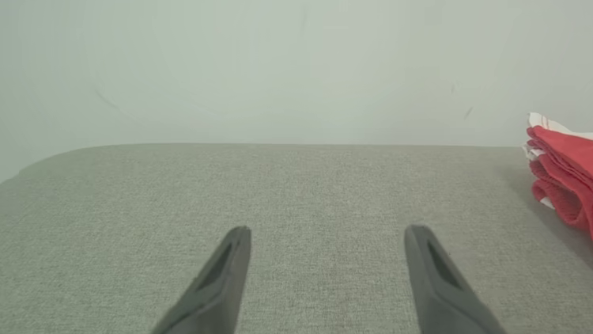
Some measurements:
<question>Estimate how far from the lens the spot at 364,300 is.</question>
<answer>Approximately 23.3 centimeters.</answer>
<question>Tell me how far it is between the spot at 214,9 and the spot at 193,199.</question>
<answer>Best guess: 35.2 centimeters.</answer>
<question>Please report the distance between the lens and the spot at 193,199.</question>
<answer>Depth: 35.6 centimeters.</answer>
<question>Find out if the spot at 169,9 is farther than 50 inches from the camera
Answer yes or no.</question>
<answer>No.</answer>
